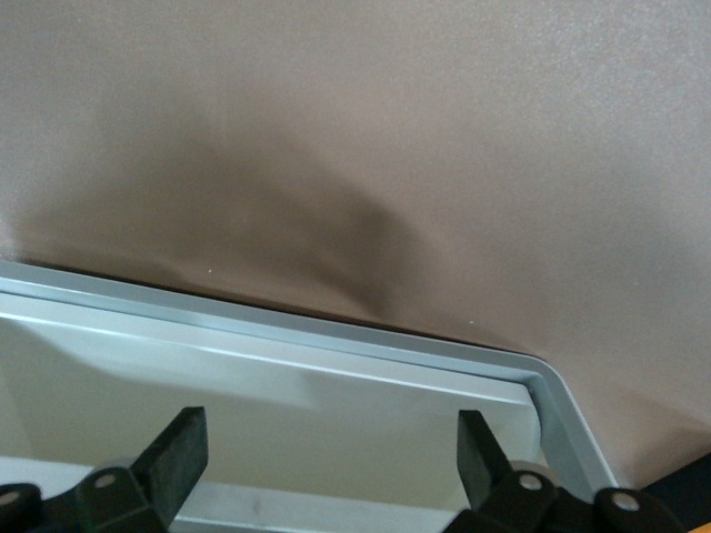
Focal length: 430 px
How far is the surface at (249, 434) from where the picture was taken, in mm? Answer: 223 millimeters
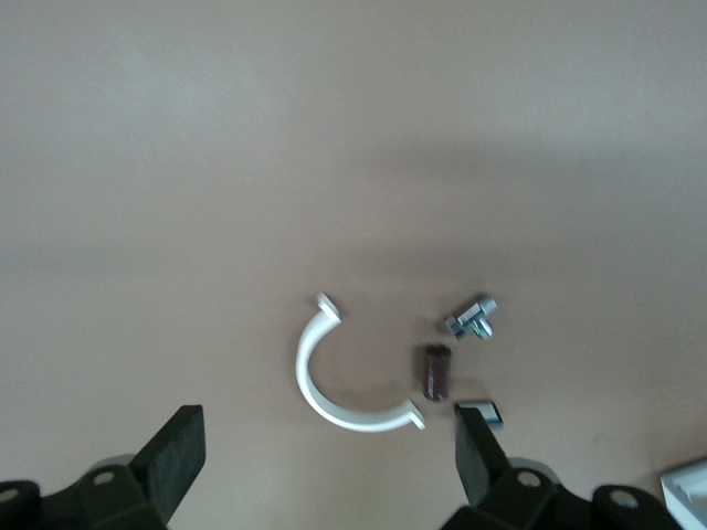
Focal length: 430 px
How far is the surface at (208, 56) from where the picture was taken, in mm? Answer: 387 millimeters
